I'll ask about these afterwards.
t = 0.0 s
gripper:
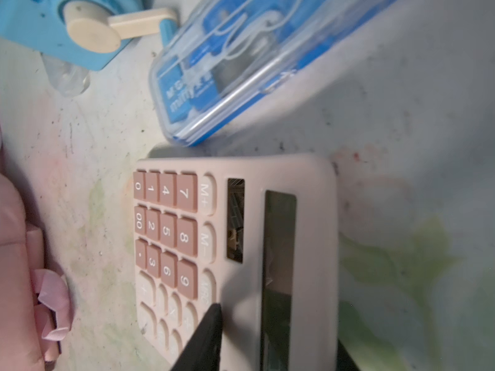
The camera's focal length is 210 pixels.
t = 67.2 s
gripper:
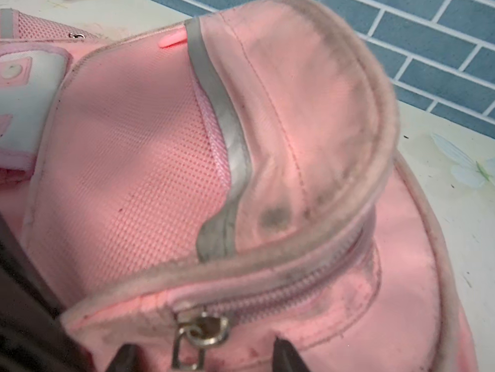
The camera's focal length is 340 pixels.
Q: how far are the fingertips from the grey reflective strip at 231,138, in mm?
about 63 millimeters
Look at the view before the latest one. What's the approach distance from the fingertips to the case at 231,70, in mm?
about 49 millimeters
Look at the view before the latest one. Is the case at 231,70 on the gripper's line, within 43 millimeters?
nope
